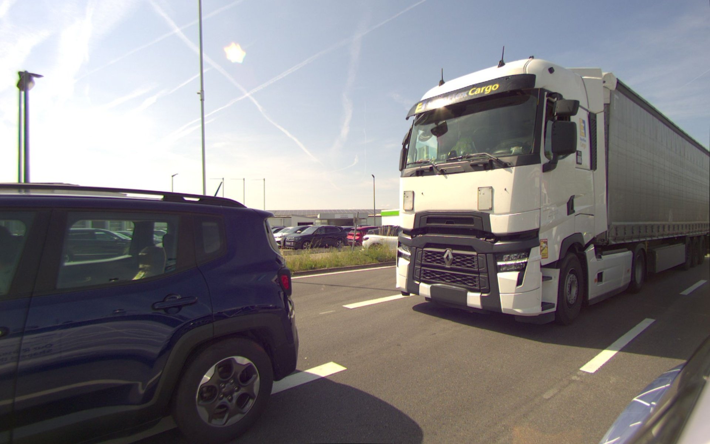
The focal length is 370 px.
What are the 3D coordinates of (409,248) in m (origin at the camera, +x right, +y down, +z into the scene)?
(0.98, 0.50, 6.09)

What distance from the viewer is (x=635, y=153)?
23.5ft

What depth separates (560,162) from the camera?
16.3ft

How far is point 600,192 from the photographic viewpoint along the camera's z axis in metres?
6.04

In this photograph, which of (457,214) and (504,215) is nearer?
(504,215)

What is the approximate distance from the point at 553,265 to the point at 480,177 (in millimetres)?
1539

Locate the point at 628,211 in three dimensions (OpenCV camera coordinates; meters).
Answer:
(5.32, -0.12, 7.01)

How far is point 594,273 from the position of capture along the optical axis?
19.1 feet

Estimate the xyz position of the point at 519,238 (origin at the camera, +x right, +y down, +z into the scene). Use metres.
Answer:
(2.15, 0.26, 4.67)

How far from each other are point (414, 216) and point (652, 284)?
22.6ft

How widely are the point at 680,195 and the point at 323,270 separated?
32.3ft

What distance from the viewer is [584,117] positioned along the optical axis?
5.58 meters

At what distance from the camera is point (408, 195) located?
6.04 metres

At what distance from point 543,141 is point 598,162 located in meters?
1.98

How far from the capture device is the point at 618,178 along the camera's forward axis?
659cm

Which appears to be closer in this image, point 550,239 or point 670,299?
point 550,239

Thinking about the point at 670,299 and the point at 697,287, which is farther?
the point at 697,287

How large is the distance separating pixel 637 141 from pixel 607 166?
2080 mm

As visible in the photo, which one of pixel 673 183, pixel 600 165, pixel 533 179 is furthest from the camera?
pixel 673 183

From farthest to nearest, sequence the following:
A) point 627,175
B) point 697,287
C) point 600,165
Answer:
point 697,287 > point 627,175 > point 600,165

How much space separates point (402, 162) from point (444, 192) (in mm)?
1389

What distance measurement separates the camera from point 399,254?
633 cm

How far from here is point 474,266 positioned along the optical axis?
16.8 feet
